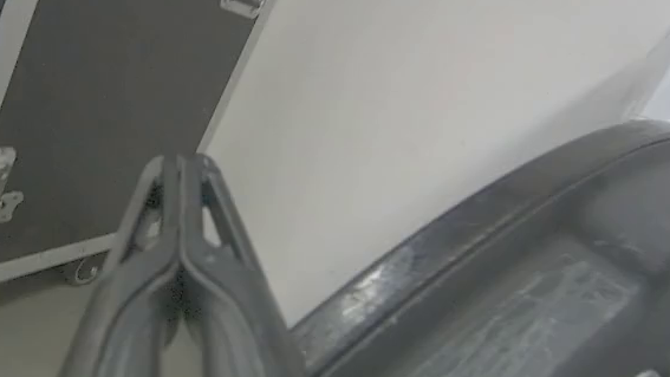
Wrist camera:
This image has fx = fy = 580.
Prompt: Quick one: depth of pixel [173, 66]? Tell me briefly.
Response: From where the picture was taken, pixel [173, 66] is about 987 mm away.

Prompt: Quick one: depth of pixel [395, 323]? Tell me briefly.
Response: From where the picture was taken, pixel [395, 323] is about 129 mm away.

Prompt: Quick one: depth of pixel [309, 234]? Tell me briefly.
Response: From where the picture was taken, pixel [309, 234] is about 1208 mm away.

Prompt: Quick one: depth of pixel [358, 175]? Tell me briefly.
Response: From where the picture was taken, pixel [358, 175] is about 1160 mm away.

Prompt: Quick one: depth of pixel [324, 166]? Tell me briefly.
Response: From where the picture was taken, pixel [324, 166] is about 1183 mm away.

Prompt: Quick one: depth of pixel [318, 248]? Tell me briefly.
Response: From where the picture was taken, pixel [318, 248] is about 1203 mm away.

